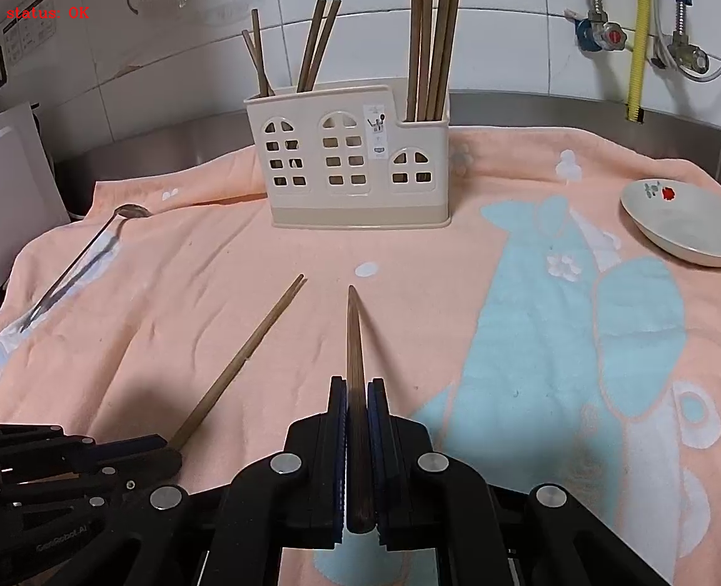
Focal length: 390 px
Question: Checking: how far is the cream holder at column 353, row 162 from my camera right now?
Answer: About 34.6 cm.

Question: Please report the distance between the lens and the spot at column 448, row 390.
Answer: 21.6 cm or so.

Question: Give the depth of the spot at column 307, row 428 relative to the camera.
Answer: Approximately 9.1 cm.

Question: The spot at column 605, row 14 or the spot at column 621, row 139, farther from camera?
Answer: I think the spot at column 621, row 139.

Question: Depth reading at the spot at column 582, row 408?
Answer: About 18.9 cm.

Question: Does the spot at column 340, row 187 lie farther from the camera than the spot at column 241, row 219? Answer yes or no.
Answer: no

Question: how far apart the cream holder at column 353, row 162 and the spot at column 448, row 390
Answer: About 22.9 cm.

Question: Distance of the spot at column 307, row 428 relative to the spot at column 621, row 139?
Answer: roughly 51.3 cm

